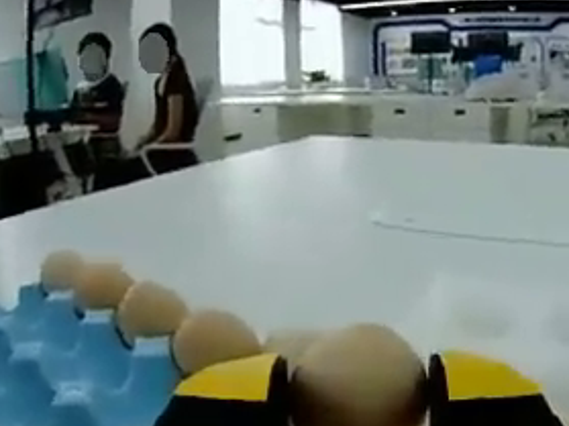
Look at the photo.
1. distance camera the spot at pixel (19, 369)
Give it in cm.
17.1 cm
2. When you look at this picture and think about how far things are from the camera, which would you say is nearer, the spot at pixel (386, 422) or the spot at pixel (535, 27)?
the spot at pixel (386, 422)
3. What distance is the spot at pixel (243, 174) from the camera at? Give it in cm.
74.4 cm
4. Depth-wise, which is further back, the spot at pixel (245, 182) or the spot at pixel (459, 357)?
the spot at pixel (245, 182)
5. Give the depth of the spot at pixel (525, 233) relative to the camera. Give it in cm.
38.5 cm
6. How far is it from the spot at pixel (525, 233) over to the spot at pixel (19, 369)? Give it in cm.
43.0 cm
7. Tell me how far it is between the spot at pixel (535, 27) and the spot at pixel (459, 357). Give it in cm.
635.1 cm
